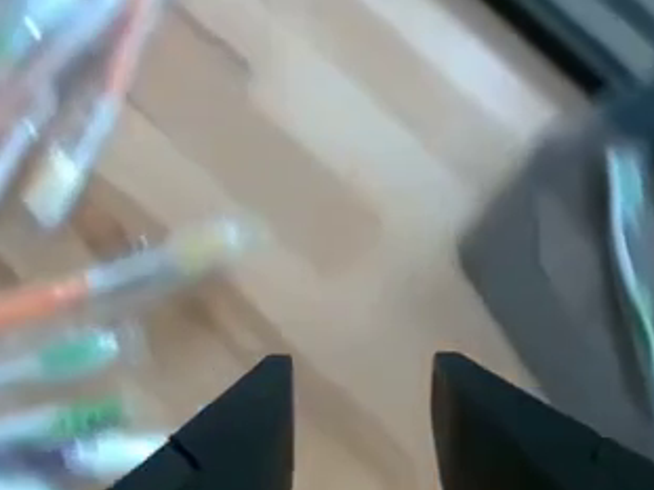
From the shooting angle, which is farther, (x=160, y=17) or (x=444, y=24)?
(x=444, y=24)

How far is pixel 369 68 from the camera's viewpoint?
1.155 ft

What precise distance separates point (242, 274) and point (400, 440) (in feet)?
0.326

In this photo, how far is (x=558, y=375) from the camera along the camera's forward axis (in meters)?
0.318

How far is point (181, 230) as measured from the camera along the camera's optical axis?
0.981 feet

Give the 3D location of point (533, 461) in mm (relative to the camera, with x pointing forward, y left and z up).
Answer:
(71, -21, -23)

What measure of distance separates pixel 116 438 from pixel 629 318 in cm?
24.5

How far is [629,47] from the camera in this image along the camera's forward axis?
37.8 centimetres

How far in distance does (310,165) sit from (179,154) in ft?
0.198

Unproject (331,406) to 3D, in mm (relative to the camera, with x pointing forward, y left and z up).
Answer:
(291, -2, -69)

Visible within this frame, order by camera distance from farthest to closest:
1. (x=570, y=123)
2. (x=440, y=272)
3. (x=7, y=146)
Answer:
(x=570, y=123) > (x=440, y=272) > (x=7, y=146)

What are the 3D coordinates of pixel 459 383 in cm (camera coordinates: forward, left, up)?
(9.3, -1.8, -1.9)

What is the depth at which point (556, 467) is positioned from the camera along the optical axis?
68 millimetres

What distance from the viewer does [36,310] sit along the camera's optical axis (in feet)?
0.883

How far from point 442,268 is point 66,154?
17.6 centimetres

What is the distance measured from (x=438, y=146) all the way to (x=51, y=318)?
0.651 feet

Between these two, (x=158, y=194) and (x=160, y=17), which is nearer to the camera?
(x=158, y=194)

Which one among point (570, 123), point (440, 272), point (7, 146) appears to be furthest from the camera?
point (570, 123)

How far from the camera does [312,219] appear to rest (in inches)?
12.49

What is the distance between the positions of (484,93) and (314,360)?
0.171 m

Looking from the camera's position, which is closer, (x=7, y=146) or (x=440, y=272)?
(x=7, y=146)

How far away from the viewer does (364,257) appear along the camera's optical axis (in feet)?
1.042

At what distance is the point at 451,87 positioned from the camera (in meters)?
0.360
